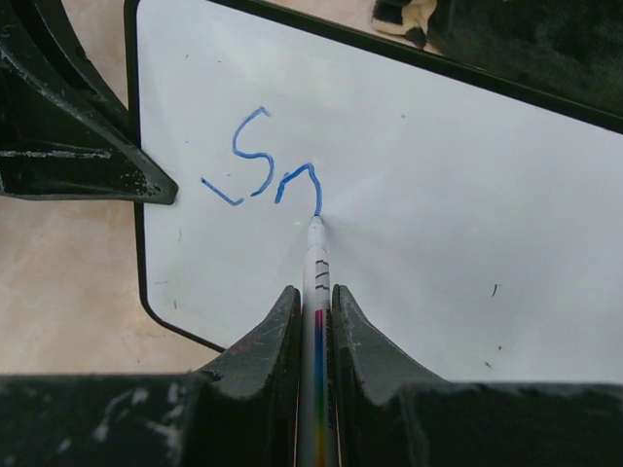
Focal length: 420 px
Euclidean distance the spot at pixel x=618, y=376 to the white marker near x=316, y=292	156 mm
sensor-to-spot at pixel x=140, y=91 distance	199 mm
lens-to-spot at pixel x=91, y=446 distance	31 mm
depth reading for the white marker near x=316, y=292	132 mm
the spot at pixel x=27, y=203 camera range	358 mm
